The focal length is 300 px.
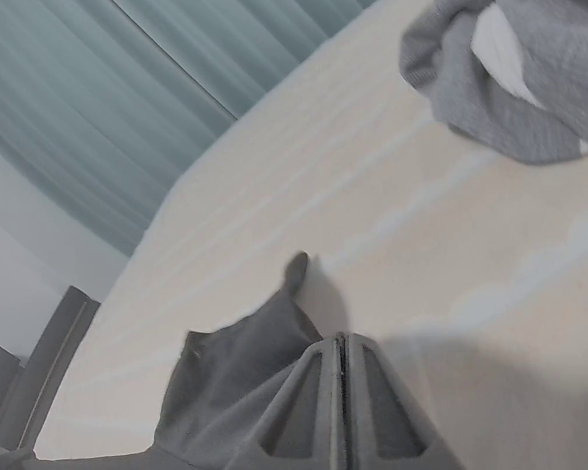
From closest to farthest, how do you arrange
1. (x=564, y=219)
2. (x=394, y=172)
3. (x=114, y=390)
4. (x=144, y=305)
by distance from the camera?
(x=564, y=219) < (x=394, y=172) < (x=114, y=390) < (x=144, y=305)

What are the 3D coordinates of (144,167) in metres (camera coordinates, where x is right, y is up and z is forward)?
(-0.937, 0.391, 1.773)

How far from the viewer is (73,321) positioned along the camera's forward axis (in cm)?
184.4

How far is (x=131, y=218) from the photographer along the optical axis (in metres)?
2.140

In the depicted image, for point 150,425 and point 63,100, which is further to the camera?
point 63,100

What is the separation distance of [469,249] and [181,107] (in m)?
1.618

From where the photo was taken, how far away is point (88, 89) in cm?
144.1

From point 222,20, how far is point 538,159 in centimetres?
141.8

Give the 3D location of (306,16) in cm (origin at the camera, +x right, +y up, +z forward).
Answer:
(3.1, 89.9, 106.0)

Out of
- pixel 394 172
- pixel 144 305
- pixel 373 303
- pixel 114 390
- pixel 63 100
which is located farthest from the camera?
pixel 63 100

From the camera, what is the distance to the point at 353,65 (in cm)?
46.4

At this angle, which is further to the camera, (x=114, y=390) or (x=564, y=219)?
(x=114, y=390)

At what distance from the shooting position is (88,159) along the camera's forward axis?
179.4 cm

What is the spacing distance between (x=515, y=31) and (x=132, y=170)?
2077mm

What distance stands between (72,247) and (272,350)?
2.564 metres

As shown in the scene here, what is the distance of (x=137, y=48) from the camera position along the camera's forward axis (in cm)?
125.3

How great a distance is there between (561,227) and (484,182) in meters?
0.051

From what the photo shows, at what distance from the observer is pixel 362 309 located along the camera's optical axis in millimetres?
160

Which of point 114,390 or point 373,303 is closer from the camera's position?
point 373,303

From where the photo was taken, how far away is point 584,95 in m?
0.080

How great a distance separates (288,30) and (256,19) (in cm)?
15.0

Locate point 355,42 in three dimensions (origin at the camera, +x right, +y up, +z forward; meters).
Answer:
(0.131, 0.429, 0.583)

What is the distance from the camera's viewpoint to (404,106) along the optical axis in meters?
0.248
